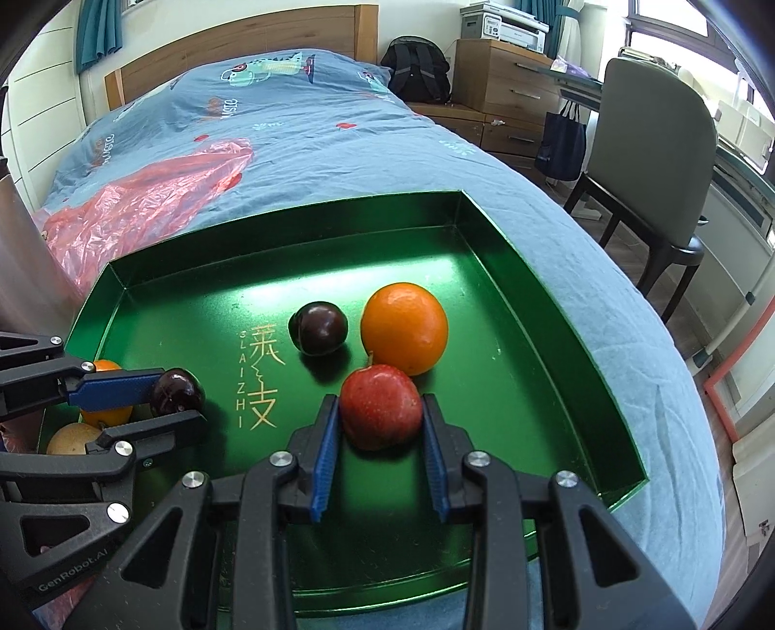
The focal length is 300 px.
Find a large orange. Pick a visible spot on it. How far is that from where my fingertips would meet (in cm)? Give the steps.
Where the fingertips would meet: pixel (381, 407), depth ≈ 12.9 cm
Large orange: pixel (405, 327), depth ≈ 11.9 cm
Ahead = object depth − fingertip depth = 11.9 − 12.9 = -1.0 cm
Right of the fingertips ≈ 0.9 cm
Down from the fingertips ≈ -3.5 cm
Distance = √(ahead² + right² + down²) = √((-1.0)² + 0.9² + (-3.5)²) = 3.7 cm
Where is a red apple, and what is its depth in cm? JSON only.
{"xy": [380, 407], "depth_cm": 10.2}
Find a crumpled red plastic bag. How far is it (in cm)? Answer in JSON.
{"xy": [146, 199], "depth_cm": 28.0}
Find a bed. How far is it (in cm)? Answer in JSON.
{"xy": [301, 126], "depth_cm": 48.7}
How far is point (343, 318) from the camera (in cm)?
13.8
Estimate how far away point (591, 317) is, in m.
0.154
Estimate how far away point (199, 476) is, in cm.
6.5
